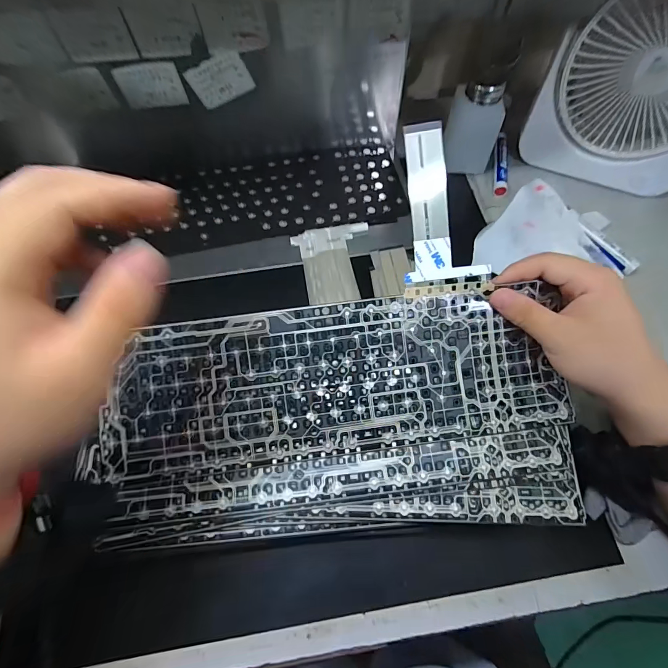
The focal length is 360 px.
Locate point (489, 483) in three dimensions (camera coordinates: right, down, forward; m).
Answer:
(0.118, 0.114, 0.262)

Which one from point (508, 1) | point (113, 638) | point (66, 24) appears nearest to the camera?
point (113, 638)

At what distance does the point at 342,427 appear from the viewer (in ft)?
0.926

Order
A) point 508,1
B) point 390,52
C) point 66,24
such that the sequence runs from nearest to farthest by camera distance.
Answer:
point 66,24 → point 390,52 → point 508,1

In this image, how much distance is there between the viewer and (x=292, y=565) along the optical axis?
0.908 ft

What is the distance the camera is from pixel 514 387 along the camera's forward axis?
28.2cm

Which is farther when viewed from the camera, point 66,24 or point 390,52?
point 390,52

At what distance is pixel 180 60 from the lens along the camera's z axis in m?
0.385

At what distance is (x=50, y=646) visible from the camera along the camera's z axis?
237 mm

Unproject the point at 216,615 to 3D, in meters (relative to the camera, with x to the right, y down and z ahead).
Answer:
(-0.085, 0.205, 0.258)

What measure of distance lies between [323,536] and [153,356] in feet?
0.623

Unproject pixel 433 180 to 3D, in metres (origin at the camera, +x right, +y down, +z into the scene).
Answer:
(0.074, -0.113, 0.272)

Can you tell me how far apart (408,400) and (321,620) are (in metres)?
0.175

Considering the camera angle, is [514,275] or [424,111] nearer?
[514,275]

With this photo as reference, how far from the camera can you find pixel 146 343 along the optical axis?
29.1 cm

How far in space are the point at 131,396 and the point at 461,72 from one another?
2.062ft

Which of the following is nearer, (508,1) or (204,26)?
(204,26)

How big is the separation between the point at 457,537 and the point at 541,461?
9.0 cm

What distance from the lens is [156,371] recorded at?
289mm

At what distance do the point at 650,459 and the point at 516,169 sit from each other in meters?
0.392

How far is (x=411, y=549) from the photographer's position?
276 mm

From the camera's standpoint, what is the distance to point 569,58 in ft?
1.237

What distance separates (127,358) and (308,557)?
210 millimetres
